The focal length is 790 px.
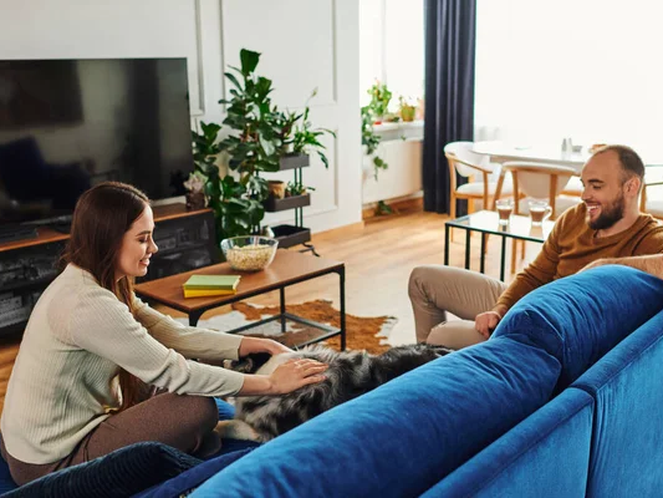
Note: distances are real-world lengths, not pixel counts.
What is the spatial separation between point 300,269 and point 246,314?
881 millimetres

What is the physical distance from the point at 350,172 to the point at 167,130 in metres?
1.92

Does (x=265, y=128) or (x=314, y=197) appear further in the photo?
(x=314, y=197)

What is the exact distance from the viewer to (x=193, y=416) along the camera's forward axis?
1849 mm

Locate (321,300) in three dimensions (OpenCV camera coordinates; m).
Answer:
(-0.06, 0.29, 4.47)

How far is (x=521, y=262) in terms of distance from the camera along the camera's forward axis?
5220 millimetres

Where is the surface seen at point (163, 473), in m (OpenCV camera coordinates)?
(-0.29, 0.39, 1.38)

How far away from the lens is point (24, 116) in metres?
3.90

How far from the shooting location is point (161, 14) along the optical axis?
184 inches

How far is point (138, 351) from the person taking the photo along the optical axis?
1816mm

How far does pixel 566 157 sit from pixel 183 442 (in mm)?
3870

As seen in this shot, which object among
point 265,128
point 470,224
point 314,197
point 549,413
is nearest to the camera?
point 549,413

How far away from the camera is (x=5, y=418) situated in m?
1.89

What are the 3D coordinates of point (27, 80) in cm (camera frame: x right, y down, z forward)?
(-148, -82, 389)

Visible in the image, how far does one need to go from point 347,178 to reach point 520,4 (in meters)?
1.99

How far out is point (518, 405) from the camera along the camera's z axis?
4.60 ft

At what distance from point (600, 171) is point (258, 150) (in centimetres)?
260

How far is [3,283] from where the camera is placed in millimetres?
3762

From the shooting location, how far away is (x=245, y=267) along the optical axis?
3.45 meters

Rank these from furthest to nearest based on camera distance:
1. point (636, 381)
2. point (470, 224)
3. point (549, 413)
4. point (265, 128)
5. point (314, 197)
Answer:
point (314, 197), point (265, 128), point (470, 224), point (636, 381), point (549, 413)

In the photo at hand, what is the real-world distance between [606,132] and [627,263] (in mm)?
4114

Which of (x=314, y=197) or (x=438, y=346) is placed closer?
(x=438, y=346)

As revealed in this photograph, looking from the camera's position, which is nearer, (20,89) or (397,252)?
(20,89)
